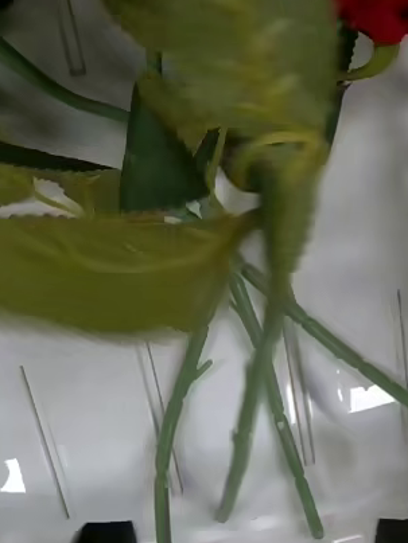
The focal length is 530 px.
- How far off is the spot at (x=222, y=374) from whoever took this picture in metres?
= 0.220
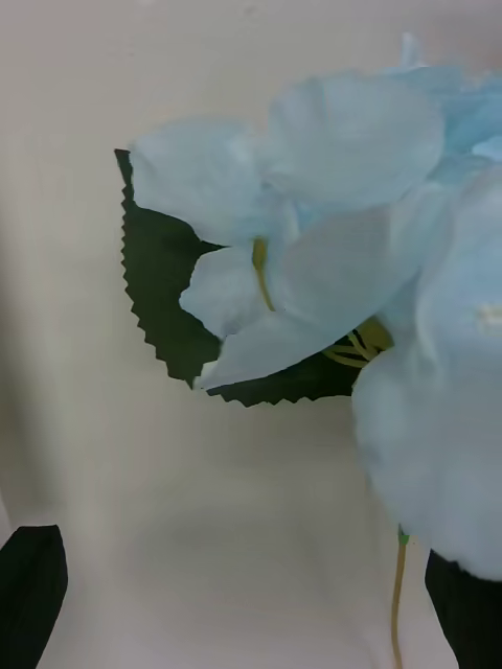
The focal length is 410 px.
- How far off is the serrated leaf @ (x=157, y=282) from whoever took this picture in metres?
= 0.148
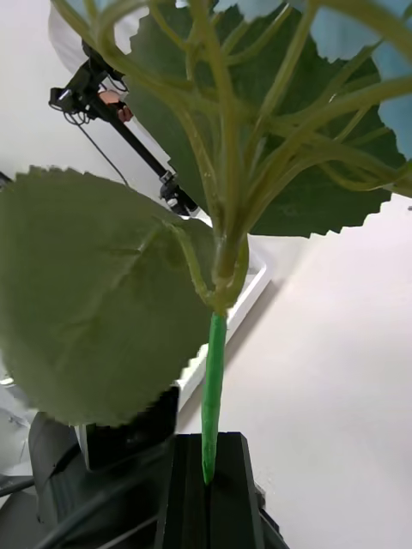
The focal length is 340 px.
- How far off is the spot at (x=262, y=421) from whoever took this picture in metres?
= 0.434
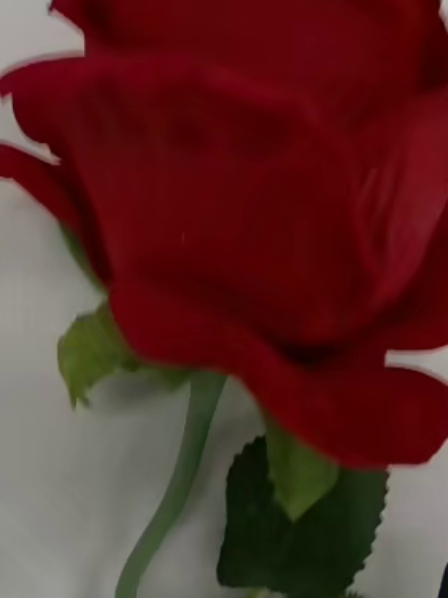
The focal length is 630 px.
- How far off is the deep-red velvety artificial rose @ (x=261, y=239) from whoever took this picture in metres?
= 0.080
